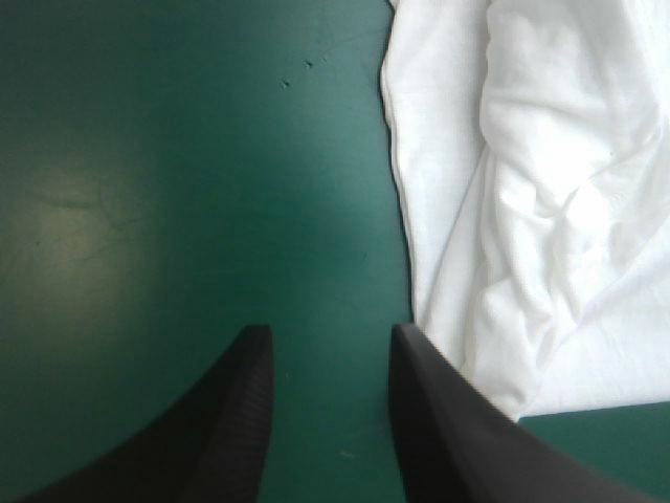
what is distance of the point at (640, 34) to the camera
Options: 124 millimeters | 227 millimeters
227 millimeters
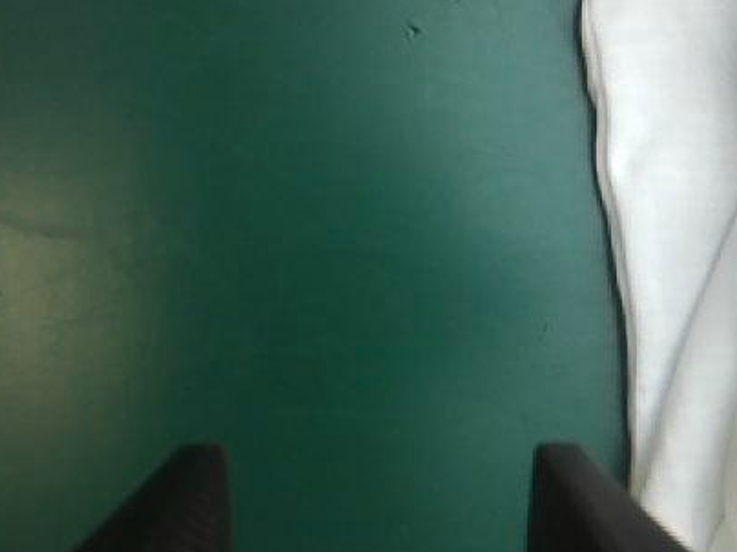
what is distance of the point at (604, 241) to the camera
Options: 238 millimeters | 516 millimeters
238 millimeters
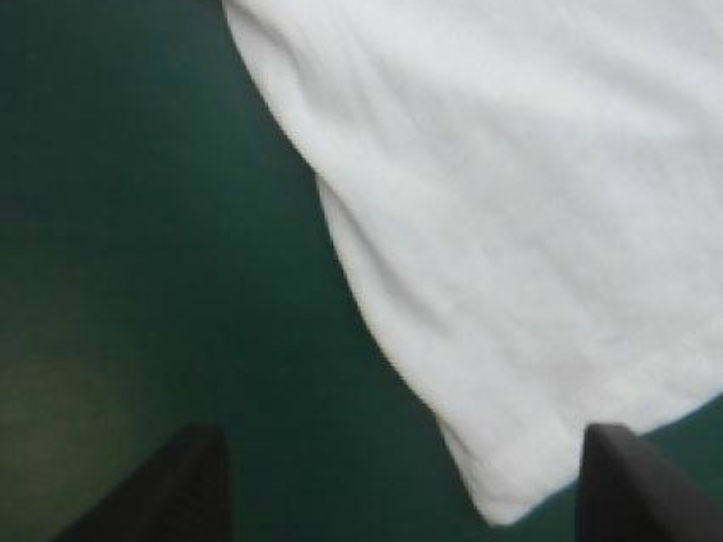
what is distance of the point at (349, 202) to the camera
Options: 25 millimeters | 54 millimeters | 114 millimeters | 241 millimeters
241 millimeters
